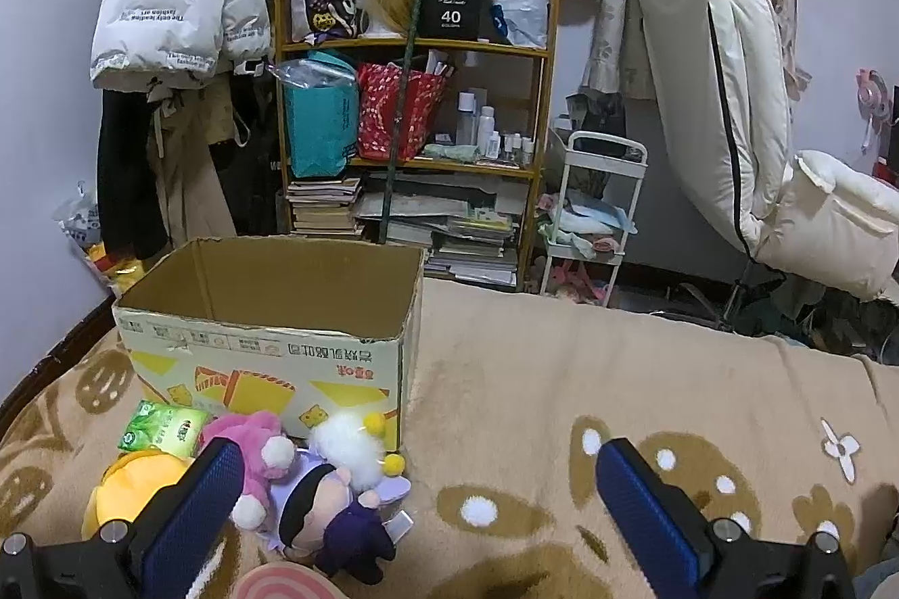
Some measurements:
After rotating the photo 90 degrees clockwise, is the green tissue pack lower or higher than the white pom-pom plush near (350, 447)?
higher
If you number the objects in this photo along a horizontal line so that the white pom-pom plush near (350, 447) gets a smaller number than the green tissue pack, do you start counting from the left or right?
right
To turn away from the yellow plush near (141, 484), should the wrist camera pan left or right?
right
